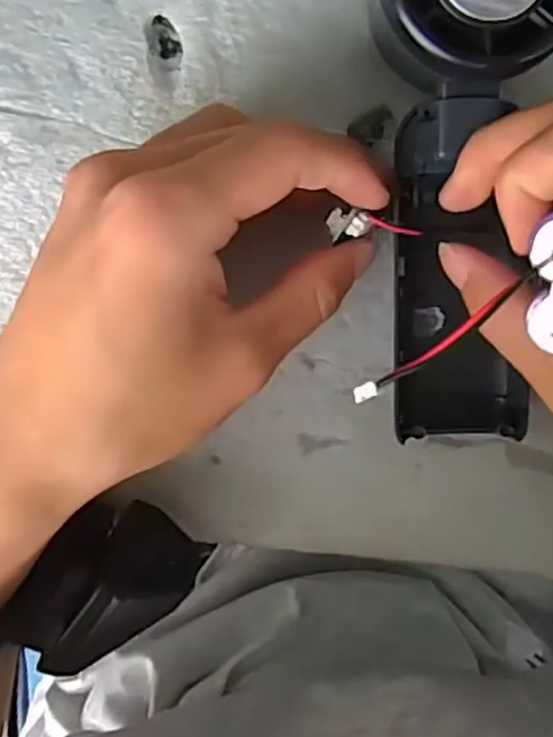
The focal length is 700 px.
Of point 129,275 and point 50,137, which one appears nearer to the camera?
point 129,275

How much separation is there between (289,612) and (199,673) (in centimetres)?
5.2

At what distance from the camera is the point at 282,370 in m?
0.242

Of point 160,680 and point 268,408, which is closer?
point 268,408

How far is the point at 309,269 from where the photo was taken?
0.196 meters

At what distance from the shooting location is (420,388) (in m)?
0.227

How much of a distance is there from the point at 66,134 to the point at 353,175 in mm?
100

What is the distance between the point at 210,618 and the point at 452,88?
28.6cm

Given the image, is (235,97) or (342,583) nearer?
(235,97)

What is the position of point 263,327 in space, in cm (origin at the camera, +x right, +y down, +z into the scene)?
(-0.3, -1.1, 18.9)

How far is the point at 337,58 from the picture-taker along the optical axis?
0.223 m

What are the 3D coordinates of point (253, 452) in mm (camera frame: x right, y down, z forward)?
(-7, 28, 247)

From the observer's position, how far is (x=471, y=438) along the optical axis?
24.3 centimetres

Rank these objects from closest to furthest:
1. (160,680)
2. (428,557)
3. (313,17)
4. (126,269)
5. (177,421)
(126,269), (177,421), (313,17), (428,557), (160,680)

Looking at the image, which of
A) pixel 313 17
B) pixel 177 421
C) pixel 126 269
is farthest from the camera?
pixel 313 17

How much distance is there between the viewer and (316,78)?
22.5cm

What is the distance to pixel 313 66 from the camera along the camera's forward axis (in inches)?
8.83

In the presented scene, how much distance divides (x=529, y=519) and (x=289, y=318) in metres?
0.120

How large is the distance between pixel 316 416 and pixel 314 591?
160 millimetres

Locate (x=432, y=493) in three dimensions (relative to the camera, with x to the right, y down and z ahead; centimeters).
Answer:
(5.5, 4.3, 24.5)

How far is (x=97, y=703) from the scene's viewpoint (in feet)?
1.263

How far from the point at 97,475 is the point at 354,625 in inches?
8.78

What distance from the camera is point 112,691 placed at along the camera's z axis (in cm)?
38.0
